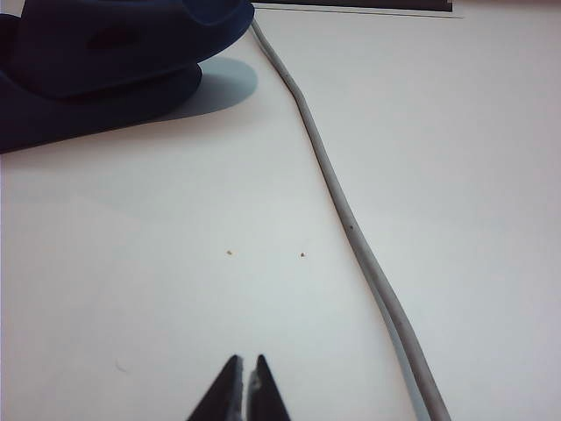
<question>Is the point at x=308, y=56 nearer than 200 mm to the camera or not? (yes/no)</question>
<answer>no</answer>
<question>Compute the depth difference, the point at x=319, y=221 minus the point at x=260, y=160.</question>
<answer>about -46 mm</answer>
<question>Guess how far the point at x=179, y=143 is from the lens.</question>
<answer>about 307 mm</answer>
